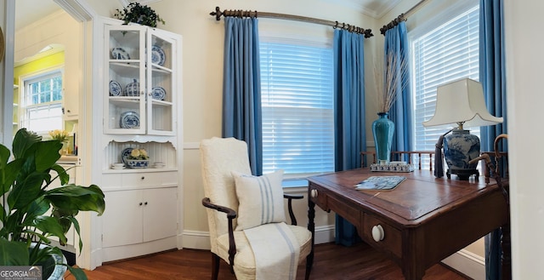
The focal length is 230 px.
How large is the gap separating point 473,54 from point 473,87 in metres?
0.81

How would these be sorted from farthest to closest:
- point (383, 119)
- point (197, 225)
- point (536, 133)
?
point (197, 225)
point (383, 119)
point (536, 133)

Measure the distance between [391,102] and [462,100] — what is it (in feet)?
3.62

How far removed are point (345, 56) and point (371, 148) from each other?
1.13 metres

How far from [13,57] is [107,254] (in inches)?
65.6

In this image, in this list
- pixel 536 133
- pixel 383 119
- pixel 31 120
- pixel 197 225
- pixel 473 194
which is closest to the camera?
pixel 536 133

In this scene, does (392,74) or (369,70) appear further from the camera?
(369,70)

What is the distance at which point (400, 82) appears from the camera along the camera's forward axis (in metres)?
2.36

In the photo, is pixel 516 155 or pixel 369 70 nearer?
pixel 516 155

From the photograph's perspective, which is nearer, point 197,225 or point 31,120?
point 197,225

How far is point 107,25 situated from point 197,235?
85.1 inches

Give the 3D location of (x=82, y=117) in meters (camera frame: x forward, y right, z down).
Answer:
(2.01, -1.65, -0.20)

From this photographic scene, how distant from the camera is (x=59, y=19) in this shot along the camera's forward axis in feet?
8.86

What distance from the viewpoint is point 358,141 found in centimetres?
257

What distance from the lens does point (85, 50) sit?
6.61 feet

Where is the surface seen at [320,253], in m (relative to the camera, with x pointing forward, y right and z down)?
(2.29, 0.48, 1.12)

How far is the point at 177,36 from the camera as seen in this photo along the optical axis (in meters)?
2.36

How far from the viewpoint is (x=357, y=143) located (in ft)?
8.44

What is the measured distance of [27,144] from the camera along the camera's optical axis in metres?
0.94

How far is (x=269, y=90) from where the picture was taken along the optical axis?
100 inches

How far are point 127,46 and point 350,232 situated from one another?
9.88ft

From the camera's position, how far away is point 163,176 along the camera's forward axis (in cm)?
229

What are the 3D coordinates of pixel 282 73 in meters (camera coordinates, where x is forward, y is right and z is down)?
(2.57, 0.12, -0.74)
